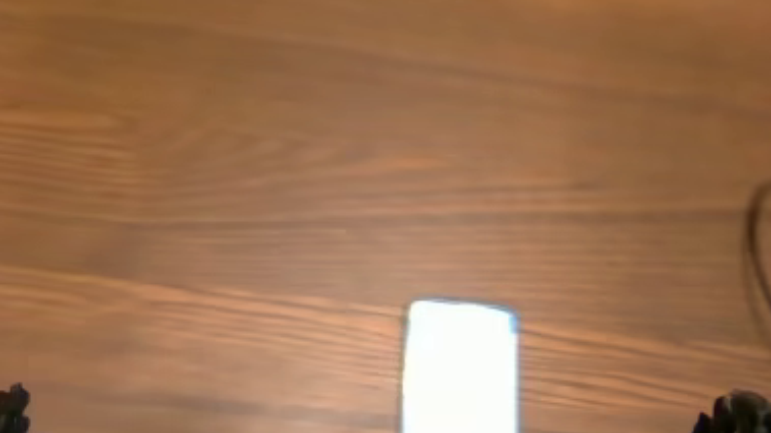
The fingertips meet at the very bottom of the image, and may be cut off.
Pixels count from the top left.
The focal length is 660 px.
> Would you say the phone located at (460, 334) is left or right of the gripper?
right
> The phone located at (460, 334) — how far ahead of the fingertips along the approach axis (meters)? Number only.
0.305
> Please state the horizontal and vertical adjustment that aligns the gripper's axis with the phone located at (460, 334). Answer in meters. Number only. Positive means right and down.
(0.079, 0.219)
